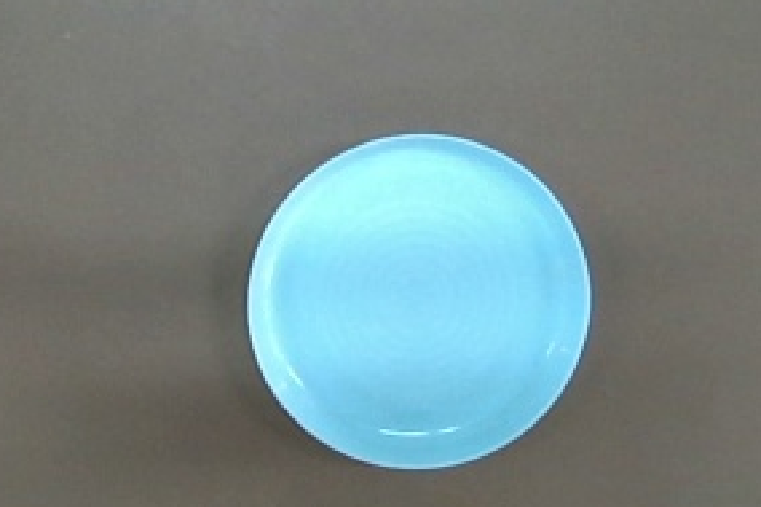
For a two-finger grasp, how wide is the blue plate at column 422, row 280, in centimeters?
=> Around 18.3 centimeters across.
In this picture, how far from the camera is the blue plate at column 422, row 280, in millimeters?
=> 571 millimeters.
